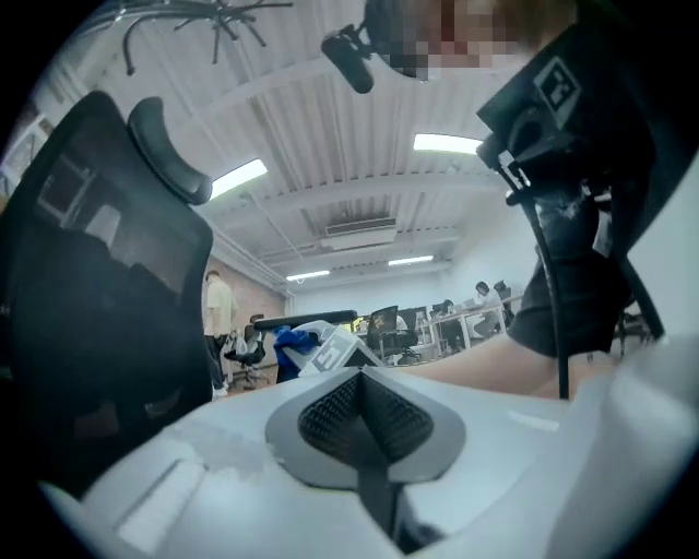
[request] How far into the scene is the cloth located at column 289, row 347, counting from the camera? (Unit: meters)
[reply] It's 0.285 meters away.
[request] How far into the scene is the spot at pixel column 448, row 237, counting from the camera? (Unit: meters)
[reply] It's 3.819 meters away.
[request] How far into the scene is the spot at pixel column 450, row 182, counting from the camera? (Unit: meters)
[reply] It's 2.234 meters away.
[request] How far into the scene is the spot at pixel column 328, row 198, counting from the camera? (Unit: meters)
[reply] It's 2.411 meters away.
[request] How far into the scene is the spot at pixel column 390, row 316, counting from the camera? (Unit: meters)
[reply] It's 2.169 meters away.
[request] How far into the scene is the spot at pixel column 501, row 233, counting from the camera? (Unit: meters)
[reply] It's 2.433 meters away.
